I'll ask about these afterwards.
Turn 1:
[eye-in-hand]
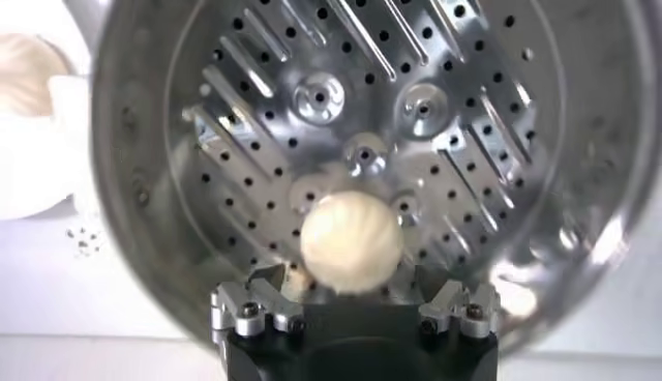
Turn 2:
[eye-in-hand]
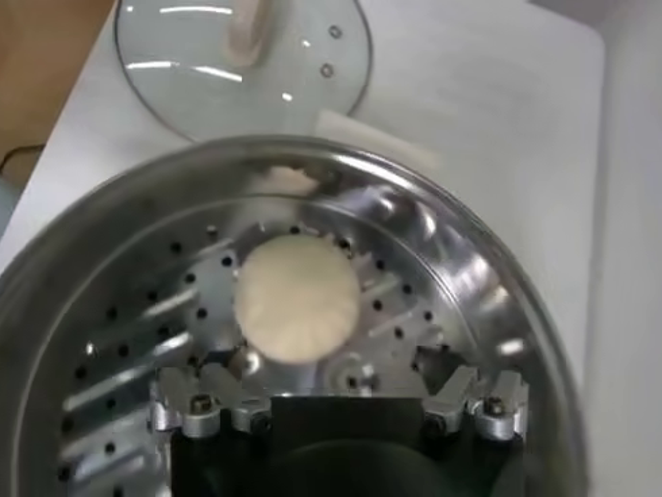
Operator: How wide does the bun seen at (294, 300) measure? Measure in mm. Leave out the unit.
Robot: 71
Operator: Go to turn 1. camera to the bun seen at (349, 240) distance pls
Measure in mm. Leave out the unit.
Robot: 229
